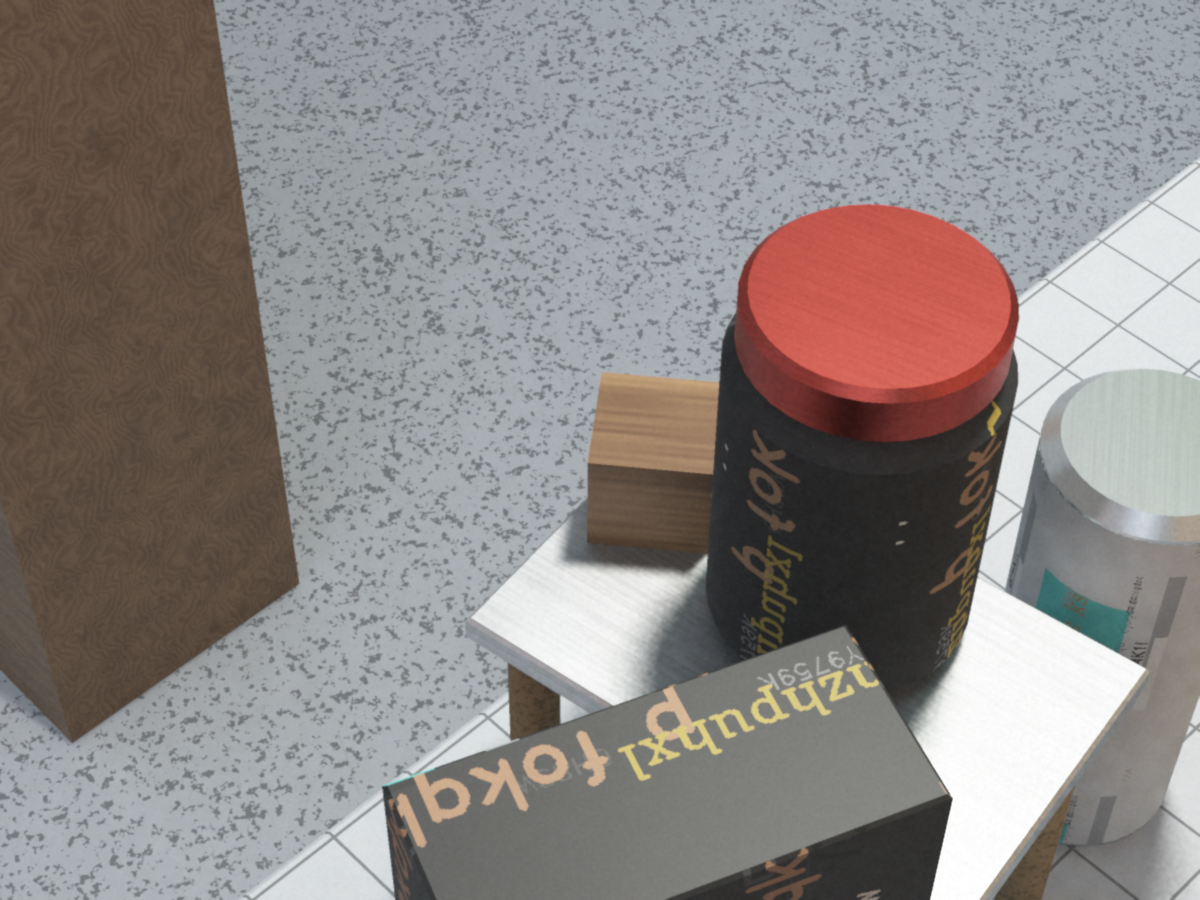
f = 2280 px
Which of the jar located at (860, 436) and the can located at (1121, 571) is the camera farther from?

The can.

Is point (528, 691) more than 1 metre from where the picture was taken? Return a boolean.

False

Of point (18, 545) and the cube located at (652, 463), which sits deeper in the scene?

Point (18, 545).

